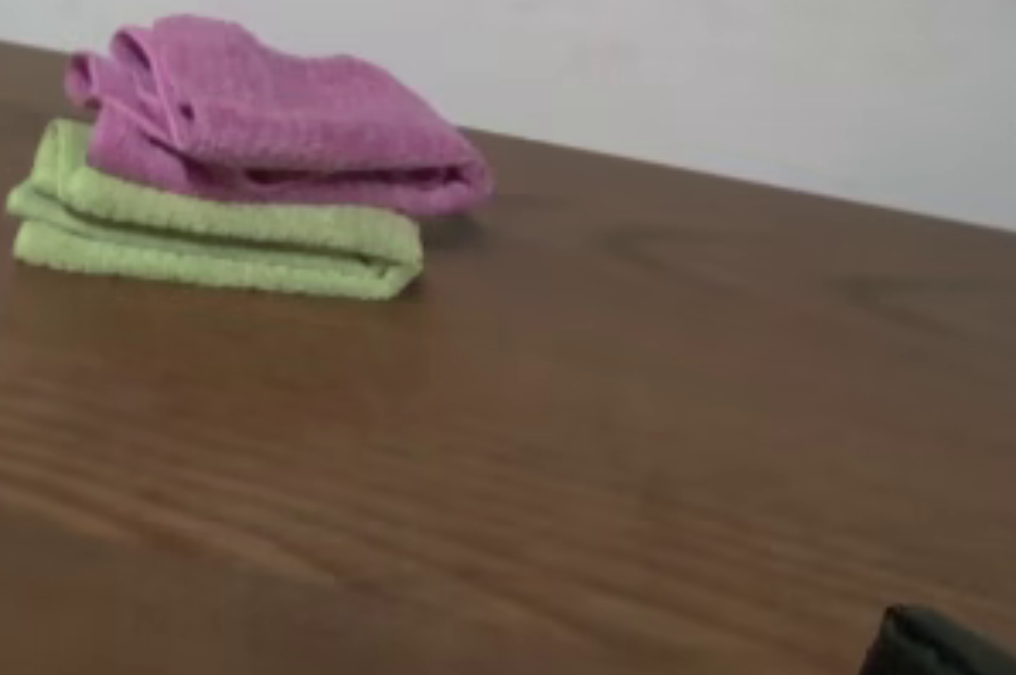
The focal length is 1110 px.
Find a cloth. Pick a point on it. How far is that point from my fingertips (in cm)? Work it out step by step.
Where the fingertips would meet: at (332, 657), depth ~ 9.5 cm
Cloth: at (110, 226), depth ~ 43.6 cm
Ahead = object depth - fingertip depth = 43.6 - 9.5 = 34.1 cm
Right of the fingertips ~ -9.1 cm
Down from the fingertips ~ -4.9 cm
Straight-line distance = sqrt(ahead**2 + right**2 + down**2) = sqrt(34.1**2 + (-9.1)**2 + (-4.9)**2) = 35.6 cm
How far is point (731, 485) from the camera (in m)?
0.39
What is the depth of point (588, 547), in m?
0.35
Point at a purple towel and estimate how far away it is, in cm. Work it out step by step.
Pixel: (240, 124)
Edge pixels: (66, 80), (484, 163)
Span in pixels = sqrt((484 - 66)**2 + (163 - 80)**2) = 426 px
Real span ~ 17.5 cm
Distance = focal length * real span / span in pixels = 1110 * 17.5 / 426 = 45.6 cm
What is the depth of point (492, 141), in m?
0.61
